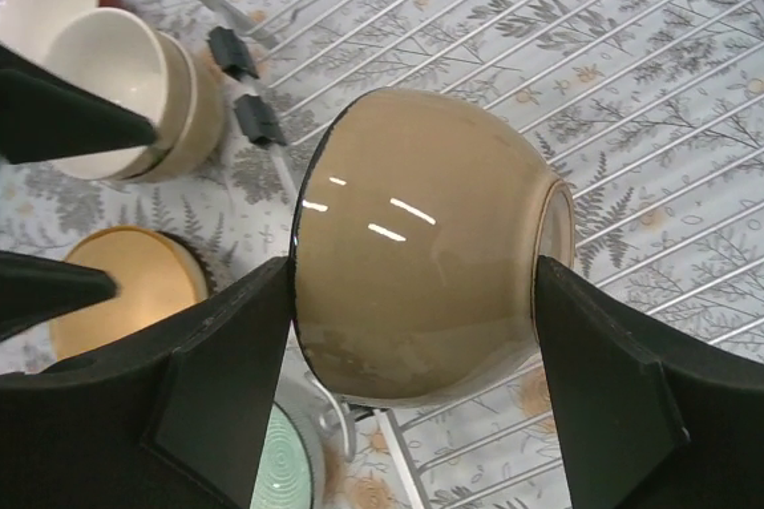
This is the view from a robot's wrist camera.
The width across the glossy tan bowl at (428, 210) works out to 68 mm.
From the lens, the rack is about 328 mm away.
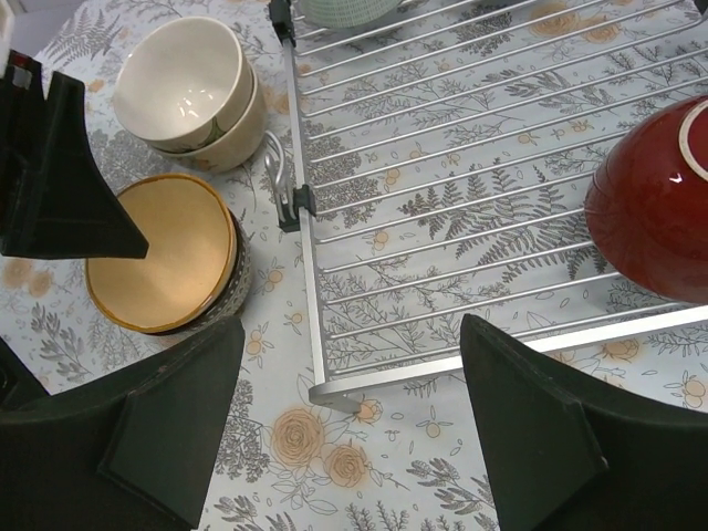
The width across the cream bowl at (183, 93) works out to 113 mm.
From the lens, the glossy red bowl at (647, 194) is about 213 mm away.
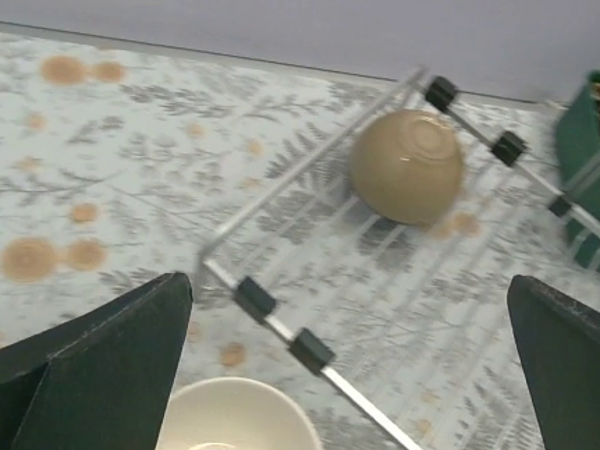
The width across the tan bowl at (407, 162) works out to 99 mm.
From the lens, the tan bowl at (407, 162) is about 458 mm away.
